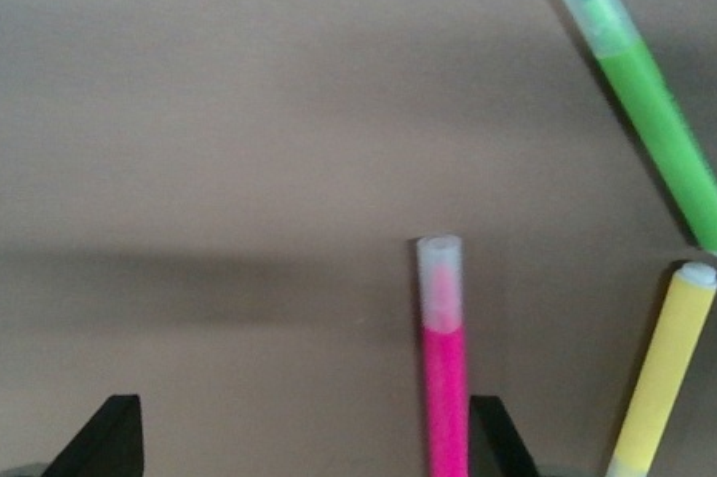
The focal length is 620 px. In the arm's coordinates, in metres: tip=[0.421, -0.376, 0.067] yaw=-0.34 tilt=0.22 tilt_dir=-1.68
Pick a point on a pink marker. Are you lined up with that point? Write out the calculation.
Pink marker: pixel (438, 251)
Where the gripper would land: (306, 302)
Gap right in the image ≈ 0.049 m
Gap up in the image ≈ 0.023 m
Image right, in the arm's axes = (cos(yaw), sin(yaw)) = (cos(-0.34), sin(-0.34)) = (0.943, -0.333)
Image up, in the arm's axes = (-sin(yaw), cos(yaw)) = (0.333, 0.943)
Move = gap right * image right + gap up * image up = 0.049 * (0.943, -0.333) + 0.023 * (0.333, 0.943) = (0.054, 0.005) m
Target = tip + move = (0.421, -0.376) + (0.054, 0.005) = (0.475, -0.371) m
Distance to move = sqrt(0.054^2 + 0.005^2) = 0.054 m
Lined up (within 0.02 m)? 0.054 >= 0.02, so no
